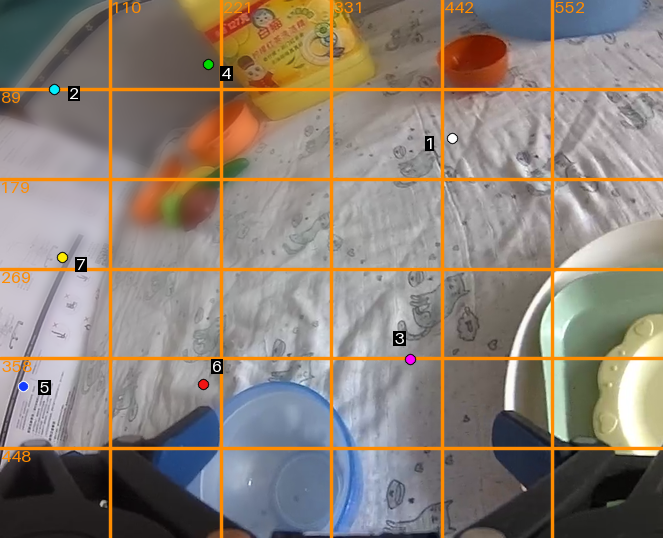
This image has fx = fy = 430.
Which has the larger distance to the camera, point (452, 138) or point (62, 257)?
point (62, 257)
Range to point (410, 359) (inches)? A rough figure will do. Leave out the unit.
9
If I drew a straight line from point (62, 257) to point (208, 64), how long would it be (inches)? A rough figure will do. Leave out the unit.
14
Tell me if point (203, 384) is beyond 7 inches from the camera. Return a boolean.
true
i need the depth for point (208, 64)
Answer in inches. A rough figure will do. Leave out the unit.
23
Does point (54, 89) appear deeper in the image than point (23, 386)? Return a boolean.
true
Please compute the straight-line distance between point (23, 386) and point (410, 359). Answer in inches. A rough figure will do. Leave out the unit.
19
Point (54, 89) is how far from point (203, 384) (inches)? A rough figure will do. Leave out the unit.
26
